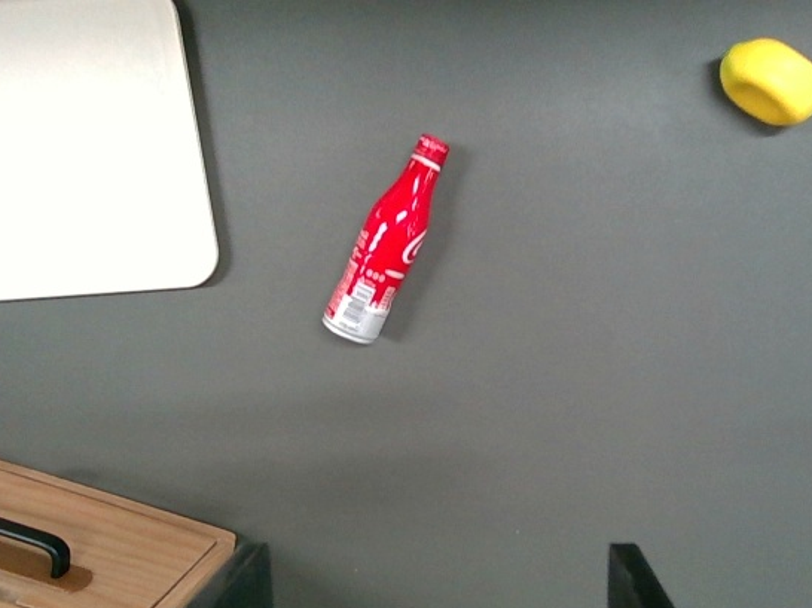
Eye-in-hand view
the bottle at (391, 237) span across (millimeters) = 50
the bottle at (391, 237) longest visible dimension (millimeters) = 187
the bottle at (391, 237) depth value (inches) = 19
